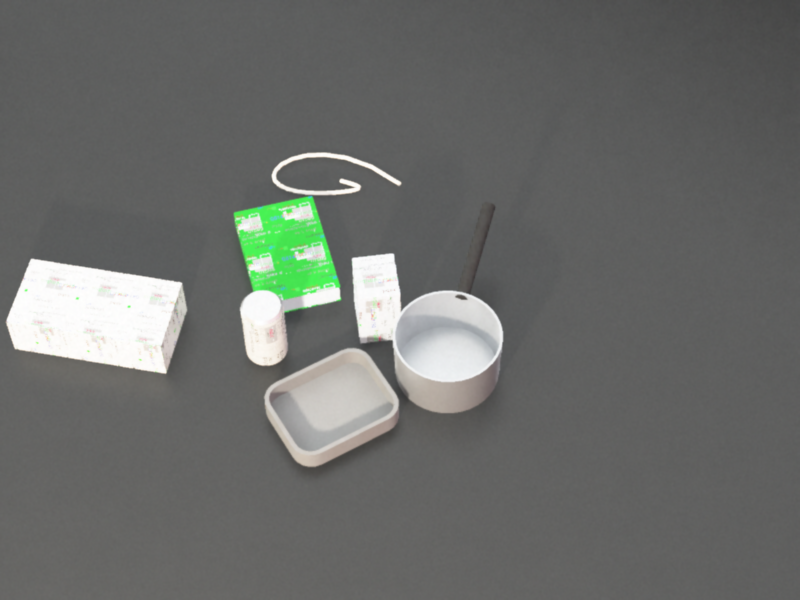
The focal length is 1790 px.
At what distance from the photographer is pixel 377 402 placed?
2.81 metres

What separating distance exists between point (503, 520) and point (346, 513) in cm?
23.7

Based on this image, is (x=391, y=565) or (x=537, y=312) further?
(x=537, y=312)

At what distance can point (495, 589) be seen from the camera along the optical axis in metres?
2.62

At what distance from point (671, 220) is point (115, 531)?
1060 millimetres

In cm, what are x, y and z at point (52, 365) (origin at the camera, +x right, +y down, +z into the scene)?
(-55.6, 10.5, 285.8)

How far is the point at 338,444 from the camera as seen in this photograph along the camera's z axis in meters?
2.73

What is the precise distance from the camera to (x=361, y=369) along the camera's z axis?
2.84 m

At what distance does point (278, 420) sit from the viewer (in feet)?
9.03

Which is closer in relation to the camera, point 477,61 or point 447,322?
point 447,322

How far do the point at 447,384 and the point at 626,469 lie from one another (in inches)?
11.96

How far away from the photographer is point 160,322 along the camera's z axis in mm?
2810

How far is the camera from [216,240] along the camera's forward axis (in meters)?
3.00

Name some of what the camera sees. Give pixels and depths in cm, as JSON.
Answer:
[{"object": "box", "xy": [97, 315], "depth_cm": 282.0}]

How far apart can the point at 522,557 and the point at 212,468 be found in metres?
0.49

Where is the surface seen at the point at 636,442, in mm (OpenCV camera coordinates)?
(366, 220, 2763)

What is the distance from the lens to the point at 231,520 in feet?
8.83

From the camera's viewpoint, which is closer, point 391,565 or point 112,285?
point 391,565
